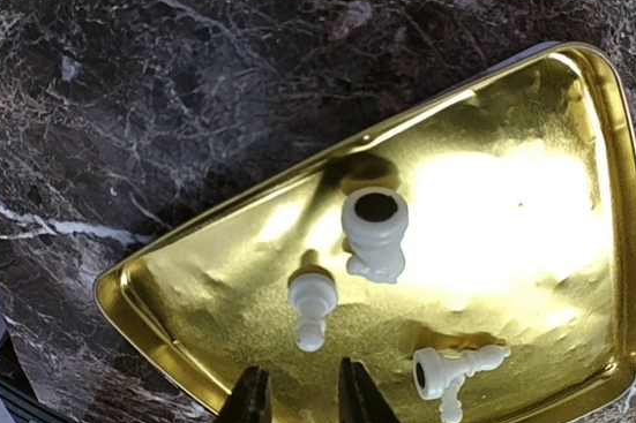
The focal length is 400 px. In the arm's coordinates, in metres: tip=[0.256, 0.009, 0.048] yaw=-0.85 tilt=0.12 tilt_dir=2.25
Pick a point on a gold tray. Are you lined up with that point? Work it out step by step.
Gold tray: at (515, 168)
Spot straight below the gripper: (310, 342)
Error right in the image ~ 0.055 m
Error up in the image ~ 0.046 m
Image right, in the arm's axes = (cos(yaw), sin(yaw)) = (cos(-0.85), sin(-0.85)) = (0.660, -0.751)
Image up, in the arm's axes = (-sin(yaw), cos(yaw)) = (0.751, 0.660)
Move = error right * image right + error up * image up = 0.055 * (0.660, -0.751) + 0.046 * (0.751, 0.660) = (0.071, -0.011) m
Goal = tip + move = (0.256, 0.009) + (0.071, -0.011) = (0.327, -0.002) m
Distance to move = sqrt(0.071**2 + (-0.011)**2) = 0.072 m
Lined up (within 0.02 m)? 0.072 >= 0.02, so no
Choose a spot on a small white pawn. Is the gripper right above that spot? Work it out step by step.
Small white pawn: at (373, 213)
Spot straight below the gripper: (310, 342)
Error right in the image ~ 0.015 m
Error up in the image ~ 0.036 m
Image right, in the arm's axes = (cos(yaw), sin(yaw)) = (cos(-0.85), sin(-0.85)) = (0.660, -0.751)
Image up, in the arm's axes = (-sin(yaw), cos(yaw)) = (0.751, 0.660)
Move = error right * image right + error up * image up = 0.015 * (0.660, -0.751) + 0.036 * (0.751, 0.660) = (0.037, 0.012) m
Goal = tip + move = (0.256, 0.009) + (0.037, 0.012) = (0.293, 0.021) m
Distance to move = sqrt(0.037**2 + 0.012**2) = 0.039 m
Lined up (within 0.02 m)? 0.039 >= 0.02, so no
